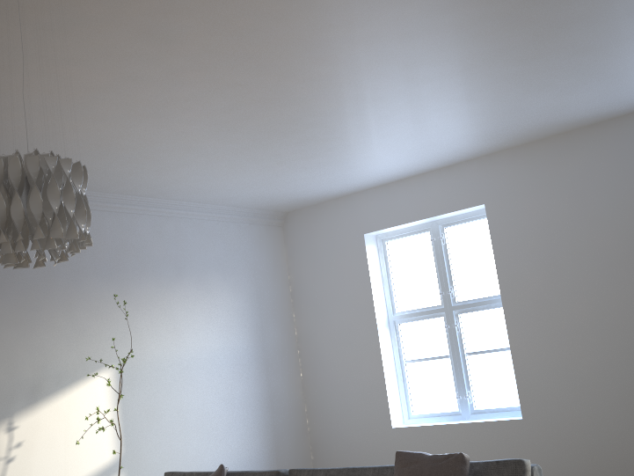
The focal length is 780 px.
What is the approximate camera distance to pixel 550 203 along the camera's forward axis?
601 centimetres

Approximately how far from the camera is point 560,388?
590 centimetres

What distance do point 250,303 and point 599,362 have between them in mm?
2994

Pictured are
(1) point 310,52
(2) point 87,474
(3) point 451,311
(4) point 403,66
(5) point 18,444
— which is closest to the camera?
(1) point 310,52

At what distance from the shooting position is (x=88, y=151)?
4833 millimetres

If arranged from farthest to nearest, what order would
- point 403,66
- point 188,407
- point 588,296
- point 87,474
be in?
point 188,407 → point 588,296 → point 87,474 → point 403,66

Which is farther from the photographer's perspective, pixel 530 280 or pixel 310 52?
pixel 530 280

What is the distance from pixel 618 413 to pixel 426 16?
11.6ft

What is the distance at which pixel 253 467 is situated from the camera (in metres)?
6.68

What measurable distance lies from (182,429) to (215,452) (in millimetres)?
404

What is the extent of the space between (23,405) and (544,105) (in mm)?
3966

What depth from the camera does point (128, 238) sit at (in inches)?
240

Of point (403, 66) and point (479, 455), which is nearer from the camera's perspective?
point (403, 66)

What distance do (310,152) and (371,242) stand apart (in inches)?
70.5

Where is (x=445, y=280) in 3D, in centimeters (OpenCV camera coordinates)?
(111, 36, 676)

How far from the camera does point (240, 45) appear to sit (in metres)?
3.56

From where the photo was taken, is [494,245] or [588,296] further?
[494,245]

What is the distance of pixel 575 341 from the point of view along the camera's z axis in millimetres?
5849

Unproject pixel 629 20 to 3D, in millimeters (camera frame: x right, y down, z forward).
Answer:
(1570, -1093, 3900)

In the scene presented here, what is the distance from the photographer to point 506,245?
6214mm

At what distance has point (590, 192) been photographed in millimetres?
5827

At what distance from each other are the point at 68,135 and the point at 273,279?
322cm

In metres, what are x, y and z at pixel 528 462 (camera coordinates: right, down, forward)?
(1.01, 1.07, 3.77)
